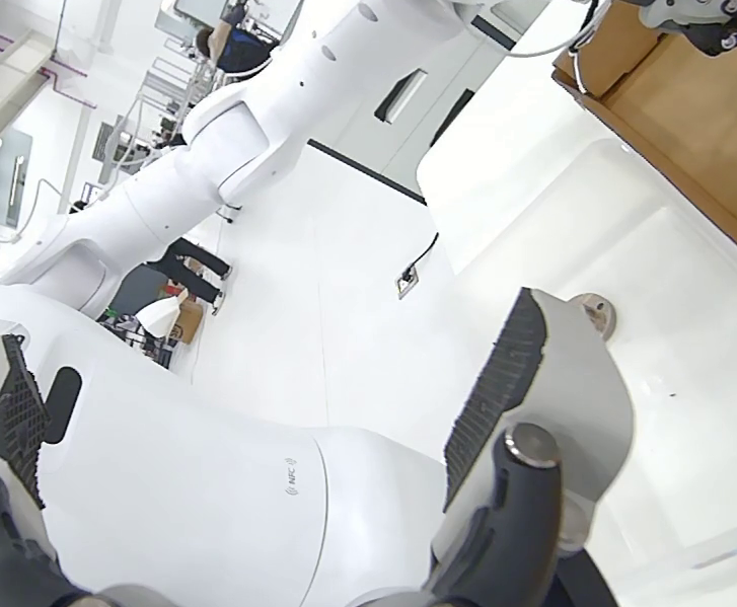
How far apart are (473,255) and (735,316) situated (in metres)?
0.336

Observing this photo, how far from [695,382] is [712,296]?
2.68 inches

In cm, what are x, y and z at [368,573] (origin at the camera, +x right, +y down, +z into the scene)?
(-0.3, 25.0, 44.8)

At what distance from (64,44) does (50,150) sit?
3.613 ft

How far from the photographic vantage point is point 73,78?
4.519m

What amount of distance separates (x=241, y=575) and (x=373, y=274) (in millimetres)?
2297

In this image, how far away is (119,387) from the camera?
0.408 meters

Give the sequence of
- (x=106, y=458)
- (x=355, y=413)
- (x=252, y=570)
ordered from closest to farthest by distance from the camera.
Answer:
(x=106, y=458), (x=252, y=570), (x=355, y=413)

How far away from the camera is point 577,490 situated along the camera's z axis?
0.082m

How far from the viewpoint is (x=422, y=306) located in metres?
2.189

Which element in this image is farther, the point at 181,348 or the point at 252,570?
the point at 181,348

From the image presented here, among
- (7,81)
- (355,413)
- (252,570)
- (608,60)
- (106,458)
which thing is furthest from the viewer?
(7,81)

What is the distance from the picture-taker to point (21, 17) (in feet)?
14.309

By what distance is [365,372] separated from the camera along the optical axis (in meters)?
2.395

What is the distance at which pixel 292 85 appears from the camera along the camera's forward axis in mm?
436

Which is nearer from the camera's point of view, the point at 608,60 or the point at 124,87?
the point at 608,60

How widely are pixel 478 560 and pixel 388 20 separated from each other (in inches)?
15.67

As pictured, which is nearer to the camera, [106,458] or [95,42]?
[106,458]

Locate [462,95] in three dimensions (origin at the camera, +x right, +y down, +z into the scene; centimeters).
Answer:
(17.5, -40.6, 99.0)

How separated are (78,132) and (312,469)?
18.376 feet

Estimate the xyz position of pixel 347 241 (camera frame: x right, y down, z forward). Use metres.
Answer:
(-0.173, -0.384, 3.085)

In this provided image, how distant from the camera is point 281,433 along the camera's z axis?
512 mm

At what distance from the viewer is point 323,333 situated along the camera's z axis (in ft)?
9.531
